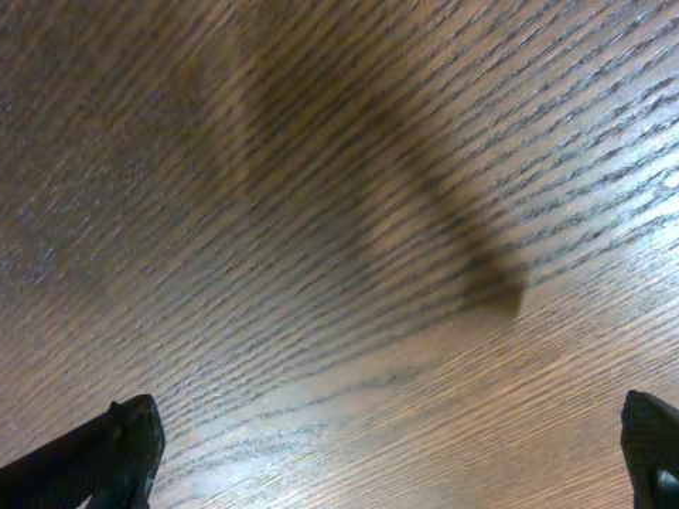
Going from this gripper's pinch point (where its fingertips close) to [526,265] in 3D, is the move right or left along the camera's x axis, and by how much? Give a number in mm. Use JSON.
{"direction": "right", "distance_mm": 36}

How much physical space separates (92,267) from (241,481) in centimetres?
9.0

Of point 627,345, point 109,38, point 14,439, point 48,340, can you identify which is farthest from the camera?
point 14,439

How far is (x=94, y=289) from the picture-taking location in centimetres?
12.5

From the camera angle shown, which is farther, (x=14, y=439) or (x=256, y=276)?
(x=14, y=439)

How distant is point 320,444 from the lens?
147 mm

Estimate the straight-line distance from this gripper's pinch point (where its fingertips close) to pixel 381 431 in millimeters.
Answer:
51

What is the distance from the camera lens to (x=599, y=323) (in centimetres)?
11.2

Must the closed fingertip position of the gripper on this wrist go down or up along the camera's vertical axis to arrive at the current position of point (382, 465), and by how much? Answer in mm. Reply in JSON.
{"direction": "down", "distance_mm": 35}

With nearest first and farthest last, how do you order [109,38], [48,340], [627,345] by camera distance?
[109,38] < [627,345] < [48,340]

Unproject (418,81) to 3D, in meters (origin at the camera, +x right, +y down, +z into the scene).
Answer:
(0.015, -0.034, 0.089)

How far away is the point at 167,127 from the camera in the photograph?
100 millimetres

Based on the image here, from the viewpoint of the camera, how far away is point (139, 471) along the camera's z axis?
0.094 metres

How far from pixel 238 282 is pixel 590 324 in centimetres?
9.0

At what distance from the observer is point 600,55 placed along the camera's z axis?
0.082m

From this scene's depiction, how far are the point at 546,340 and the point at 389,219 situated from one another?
0.054 m

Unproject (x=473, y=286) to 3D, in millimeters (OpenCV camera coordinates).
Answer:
(33, 8, 111)

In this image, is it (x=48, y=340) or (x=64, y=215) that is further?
(x=48, y=340)

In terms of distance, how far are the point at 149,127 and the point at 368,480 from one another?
0.126 meters

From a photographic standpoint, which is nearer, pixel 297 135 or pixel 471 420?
pixel 297 135

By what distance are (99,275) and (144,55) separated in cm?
5.8

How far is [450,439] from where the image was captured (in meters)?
0.139

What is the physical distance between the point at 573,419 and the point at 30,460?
13.0cm

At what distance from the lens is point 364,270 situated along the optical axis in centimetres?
11.2

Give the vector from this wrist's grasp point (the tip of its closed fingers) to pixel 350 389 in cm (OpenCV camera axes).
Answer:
(-0.5, 0.5, 3.9)

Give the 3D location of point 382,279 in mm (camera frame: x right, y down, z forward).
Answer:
(11, 6, 113)

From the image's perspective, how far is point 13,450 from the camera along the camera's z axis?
16.6cm
